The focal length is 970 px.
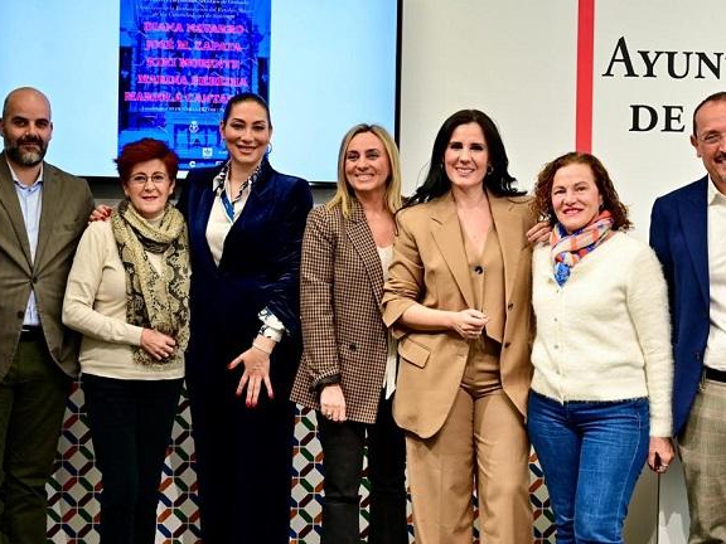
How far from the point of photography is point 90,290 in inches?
118

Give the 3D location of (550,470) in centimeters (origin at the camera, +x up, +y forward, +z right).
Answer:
(-55, 268, 52)

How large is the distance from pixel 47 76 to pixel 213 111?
68 centimetres

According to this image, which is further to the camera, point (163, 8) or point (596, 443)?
point (163, 8)

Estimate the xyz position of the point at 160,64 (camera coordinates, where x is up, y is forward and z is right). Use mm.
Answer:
(840, 3902, -819)

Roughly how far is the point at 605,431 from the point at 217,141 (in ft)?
6.75

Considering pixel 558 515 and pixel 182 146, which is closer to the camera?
pixel 558 515

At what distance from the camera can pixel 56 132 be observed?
3874 mm

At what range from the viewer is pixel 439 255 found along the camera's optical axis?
271 cm

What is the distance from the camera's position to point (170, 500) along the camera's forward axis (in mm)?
3499

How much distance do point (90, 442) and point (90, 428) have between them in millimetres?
258

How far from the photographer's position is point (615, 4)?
4007 millimetres

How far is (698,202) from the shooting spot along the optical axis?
2.79m

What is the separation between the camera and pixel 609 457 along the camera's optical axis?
2.56 m

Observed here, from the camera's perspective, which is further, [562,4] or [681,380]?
[562,4]

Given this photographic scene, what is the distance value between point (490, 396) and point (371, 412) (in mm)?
348

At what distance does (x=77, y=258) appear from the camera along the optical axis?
9.96 feet

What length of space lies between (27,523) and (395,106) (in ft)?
6.80

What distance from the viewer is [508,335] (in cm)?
267

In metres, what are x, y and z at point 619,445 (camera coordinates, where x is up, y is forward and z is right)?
(-0.46, 2.57, 0.68)

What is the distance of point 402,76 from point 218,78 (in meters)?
0.75
